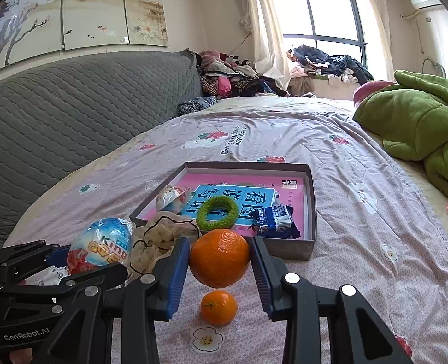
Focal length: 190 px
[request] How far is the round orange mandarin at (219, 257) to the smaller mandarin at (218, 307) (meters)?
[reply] 0.10
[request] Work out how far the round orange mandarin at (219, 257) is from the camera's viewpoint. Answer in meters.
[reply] 0.10
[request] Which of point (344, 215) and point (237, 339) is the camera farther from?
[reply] point (344, 215)
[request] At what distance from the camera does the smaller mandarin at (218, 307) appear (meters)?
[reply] 0.16
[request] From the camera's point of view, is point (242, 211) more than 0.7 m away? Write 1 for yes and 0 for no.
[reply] 0
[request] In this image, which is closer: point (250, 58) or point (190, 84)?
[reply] point (190, 84)
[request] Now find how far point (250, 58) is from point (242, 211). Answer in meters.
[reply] 2.63
